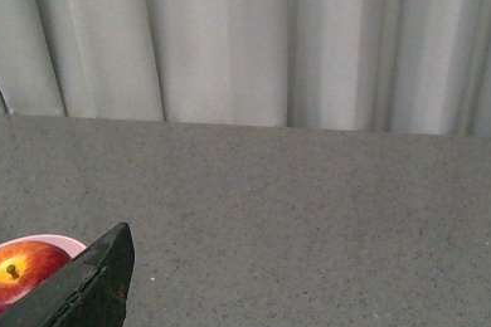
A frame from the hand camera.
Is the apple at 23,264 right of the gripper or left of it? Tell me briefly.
Left!
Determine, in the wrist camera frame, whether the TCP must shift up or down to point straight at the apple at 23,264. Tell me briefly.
Move down in the image.
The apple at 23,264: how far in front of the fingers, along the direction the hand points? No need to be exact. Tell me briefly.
I'd say 7 inches.
